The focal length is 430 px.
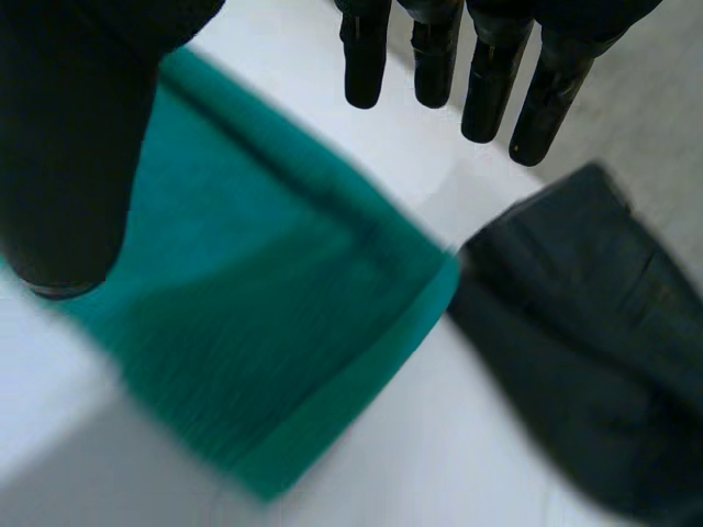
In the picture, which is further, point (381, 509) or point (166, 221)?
point (166, 221)

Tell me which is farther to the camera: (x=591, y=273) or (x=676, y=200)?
(x=676, y=200)

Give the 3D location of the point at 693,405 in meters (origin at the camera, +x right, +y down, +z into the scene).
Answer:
(0.194, 0.082, 0.241)

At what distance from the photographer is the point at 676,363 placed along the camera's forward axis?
0.257m

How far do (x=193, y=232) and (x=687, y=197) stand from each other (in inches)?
24.00

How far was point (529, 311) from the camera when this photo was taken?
0.877ft

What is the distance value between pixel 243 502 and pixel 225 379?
0.047m

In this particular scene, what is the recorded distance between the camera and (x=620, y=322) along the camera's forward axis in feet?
0.891

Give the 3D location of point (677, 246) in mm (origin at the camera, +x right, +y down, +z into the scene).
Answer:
(441, -18, 573)

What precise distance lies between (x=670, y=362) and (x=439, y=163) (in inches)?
10.80

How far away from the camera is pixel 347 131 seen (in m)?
0.388

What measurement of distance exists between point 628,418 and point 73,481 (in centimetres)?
27.0

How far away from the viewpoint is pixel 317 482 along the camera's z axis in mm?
174

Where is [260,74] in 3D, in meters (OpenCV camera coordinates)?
(-0.075, -0.161, 0.372)

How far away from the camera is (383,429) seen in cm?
20.6

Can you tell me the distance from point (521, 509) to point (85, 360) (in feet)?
0.700

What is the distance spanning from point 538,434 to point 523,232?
13.1 centimetres

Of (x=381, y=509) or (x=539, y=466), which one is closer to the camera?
(x=381, y=509)

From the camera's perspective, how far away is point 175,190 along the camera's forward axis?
234 mm

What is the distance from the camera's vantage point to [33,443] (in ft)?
0.445

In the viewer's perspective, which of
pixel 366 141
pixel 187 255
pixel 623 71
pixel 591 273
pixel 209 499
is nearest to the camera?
pixel 209 499

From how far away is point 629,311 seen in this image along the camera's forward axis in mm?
291

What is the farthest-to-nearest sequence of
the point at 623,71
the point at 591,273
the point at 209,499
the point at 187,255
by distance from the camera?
the point at 623,71 > the point at 591,273 > the point at 187,255 > the point at 209,499
